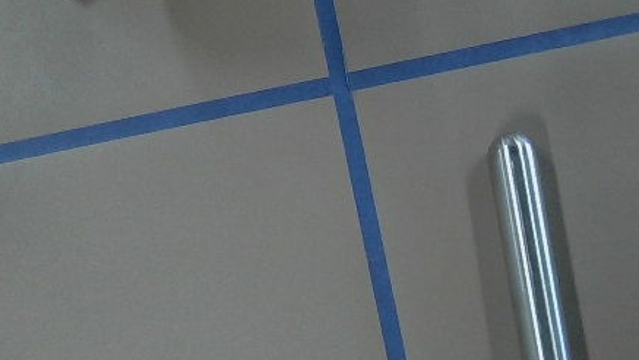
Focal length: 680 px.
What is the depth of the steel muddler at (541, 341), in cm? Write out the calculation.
Actual size ≈ 2.5 cm
Edges: (522, 344), (571, 337)
Size in the image = √((571 - 522)² + (344 - 337)²) = 49 px
Distance from the camera = focal length × actual size / size in the image = 680 × 2.5 / 49 = 34.7 cm
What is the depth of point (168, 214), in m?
0.36
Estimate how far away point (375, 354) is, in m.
0.36
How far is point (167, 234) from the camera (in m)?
0.36
